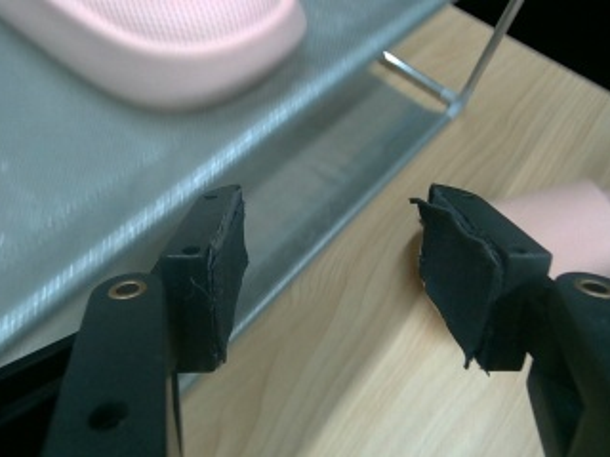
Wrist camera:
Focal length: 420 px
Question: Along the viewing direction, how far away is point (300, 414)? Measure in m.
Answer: 0.277 m

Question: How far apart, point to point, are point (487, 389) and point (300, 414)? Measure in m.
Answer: 0.135 m

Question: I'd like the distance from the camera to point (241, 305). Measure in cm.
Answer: 30.8 cm

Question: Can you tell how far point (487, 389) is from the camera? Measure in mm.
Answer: 294 mm

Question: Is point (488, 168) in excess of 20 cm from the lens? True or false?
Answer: true

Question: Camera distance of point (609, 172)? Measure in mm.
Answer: 408 mm

